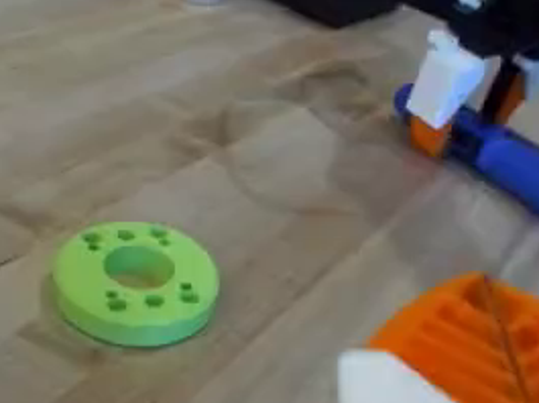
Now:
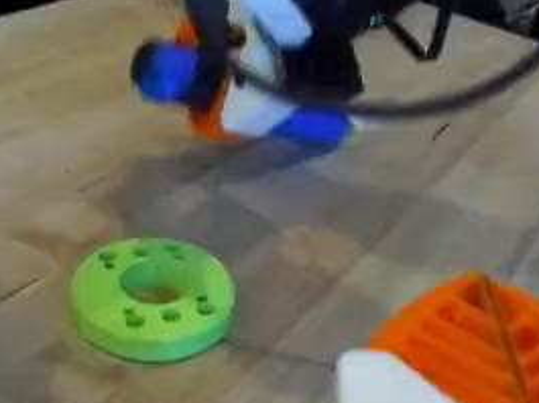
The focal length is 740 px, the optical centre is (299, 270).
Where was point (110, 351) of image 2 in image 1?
[90, 333]
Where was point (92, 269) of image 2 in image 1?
[76, 249]
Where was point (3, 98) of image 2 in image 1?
out of view
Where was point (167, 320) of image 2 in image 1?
[150, 305]
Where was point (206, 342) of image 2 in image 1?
[188, 330]
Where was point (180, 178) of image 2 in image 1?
[167, 165]
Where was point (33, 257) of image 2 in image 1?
[15, 233]
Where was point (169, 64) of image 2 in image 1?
moved
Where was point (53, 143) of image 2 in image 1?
[40, 120]
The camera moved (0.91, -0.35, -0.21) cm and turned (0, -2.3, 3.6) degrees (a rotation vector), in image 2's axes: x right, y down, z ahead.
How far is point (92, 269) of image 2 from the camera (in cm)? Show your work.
Same point in image 1: (76, 249)
Lens distortion: small
Corrected for the turn = (76, 249) rotated by (0, 2.3, -3.6) degrees = (107, 262)
Parallax in x = 107 - 92 = 15 px
Pixels from centre = 107 - 299 = -192 px
Depth = (focal length * move right - pixels from centre * move ahead) / parallax = (740 * 0.91 - (-192) * (-0.21)) / 15 = (673.4 - 40.32) / 15 = 633.08 / 15 = 42.2 cm
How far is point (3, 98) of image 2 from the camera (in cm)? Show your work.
Same point in image 1: out of view, so can't triangulate
Depth by eye ≈ 59.5 cm
